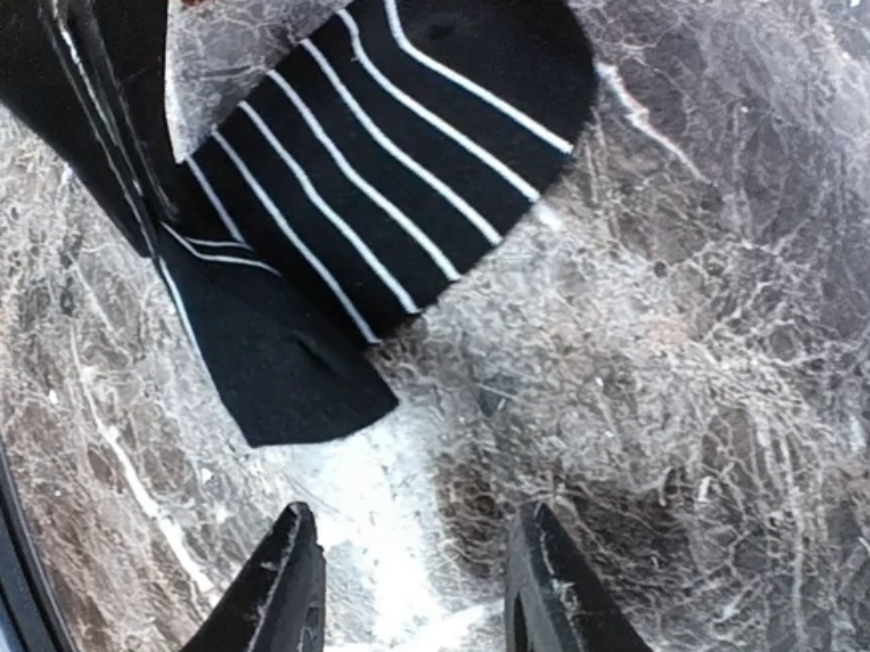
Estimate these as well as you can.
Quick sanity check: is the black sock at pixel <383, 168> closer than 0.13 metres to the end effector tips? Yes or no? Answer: yes
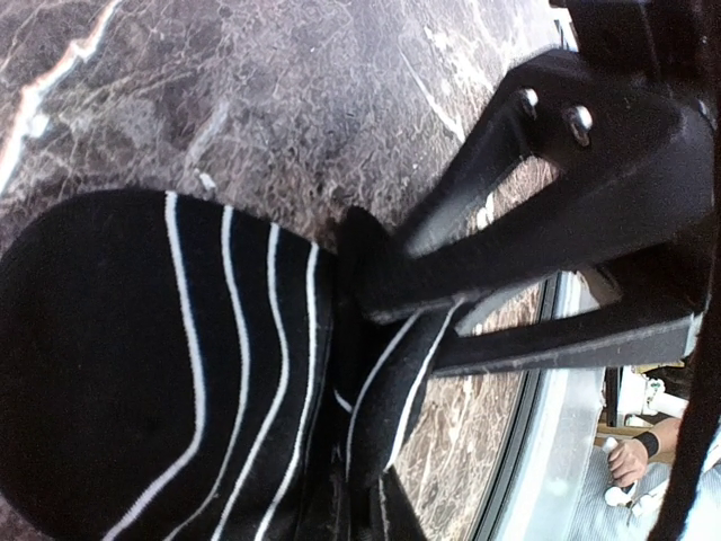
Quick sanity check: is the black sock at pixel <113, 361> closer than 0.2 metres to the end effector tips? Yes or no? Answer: yes
